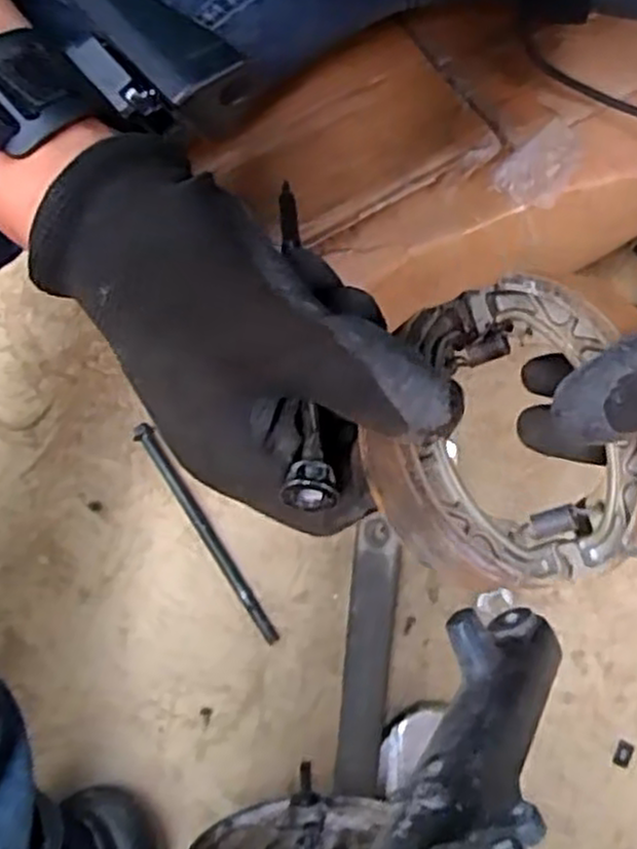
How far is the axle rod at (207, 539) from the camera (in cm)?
58.1
